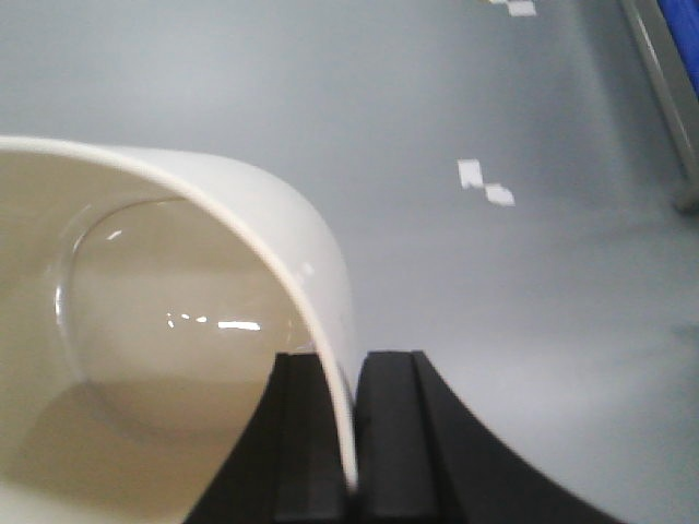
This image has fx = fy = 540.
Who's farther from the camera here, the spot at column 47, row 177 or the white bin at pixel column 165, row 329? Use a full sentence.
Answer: Of the spot at column 47, row 177 and the white bin at pixel column 165, row 329, the one sitting further away is the white bin at pixel column 165, row 329.
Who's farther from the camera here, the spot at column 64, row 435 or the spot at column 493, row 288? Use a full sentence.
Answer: Of the spot at column 64, row 435 and the spot at column 493, row 288, the one sitting further away is the spot at column 493, row 288.
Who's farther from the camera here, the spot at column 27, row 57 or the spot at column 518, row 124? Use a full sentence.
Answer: Of the spot at column 27, row 57 and the spot at column 518, row 124, the one sitting further away is the spot at column 27, row 57.
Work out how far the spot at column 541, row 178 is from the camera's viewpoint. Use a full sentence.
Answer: From where the picture was taken, the spot at column 541, row 178 is about 1.047 m away.
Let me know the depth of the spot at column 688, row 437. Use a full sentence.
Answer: In this image, the depth of the spot at column 688, row 437 is roughly 0.985 m.
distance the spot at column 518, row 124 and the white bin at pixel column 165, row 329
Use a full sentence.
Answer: The real-world distance between the spot at column 518, row 124 and the white bin at pixel column 165, row 329 is approximately 0.990 m.
